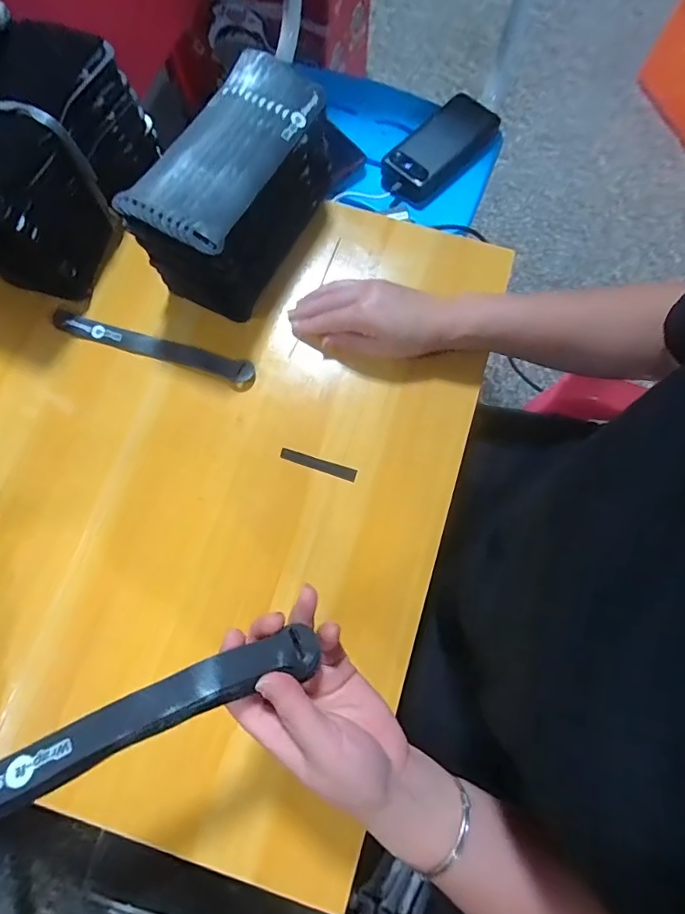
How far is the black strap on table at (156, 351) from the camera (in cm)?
43.8
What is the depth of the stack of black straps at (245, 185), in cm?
44.4
